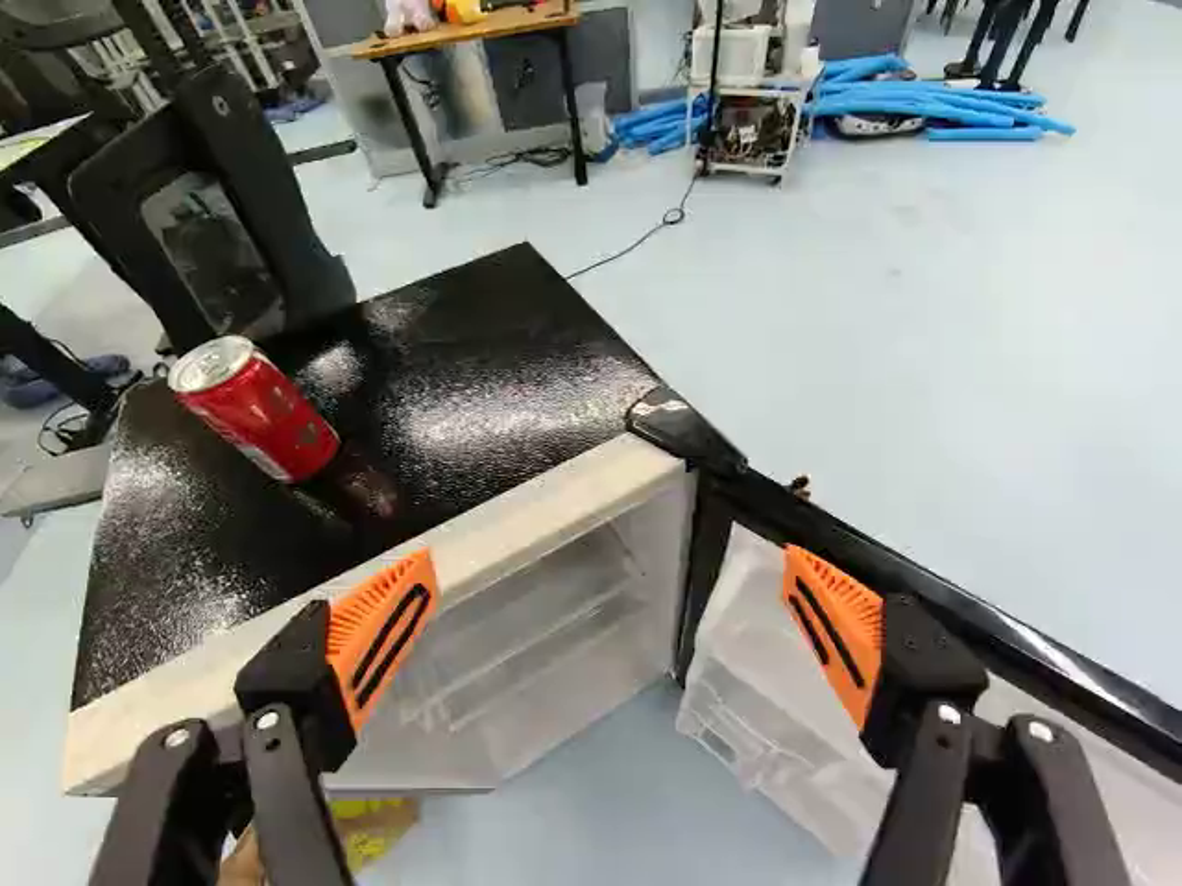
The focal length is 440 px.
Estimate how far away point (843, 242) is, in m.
1.93
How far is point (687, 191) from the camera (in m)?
2.35
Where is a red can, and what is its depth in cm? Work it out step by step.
Position in the image: (228, 383)
Edge pixels: (226, 438), (287, 376)
Span in the image = √((287 − 226)² + (438 − 376)²) = 87 px
True span ≈ 5.7 cm
Depth = focal length × true span / span in the image = 440 × 5.7 / 87 = 28.8 cm
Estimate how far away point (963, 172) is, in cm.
222.6
